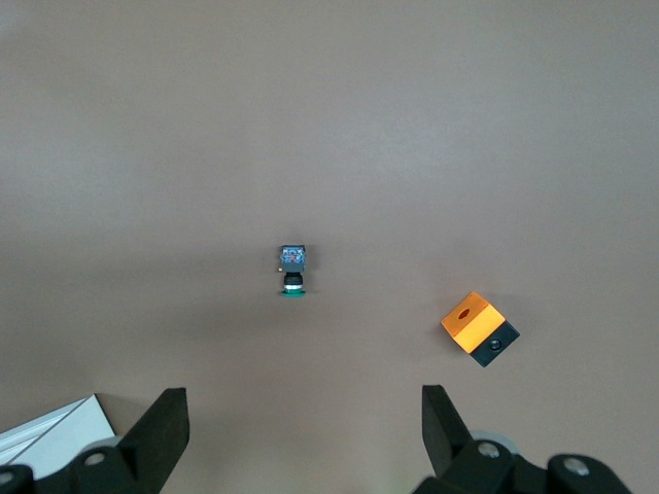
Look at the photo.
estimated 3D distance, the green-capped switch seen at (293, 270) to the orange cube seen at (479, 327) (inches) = 11.0
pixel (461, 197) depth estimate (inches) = 23.8
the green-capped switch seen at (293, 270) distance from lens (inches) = 23.7
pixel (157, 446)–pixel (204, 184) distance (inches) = 21.0
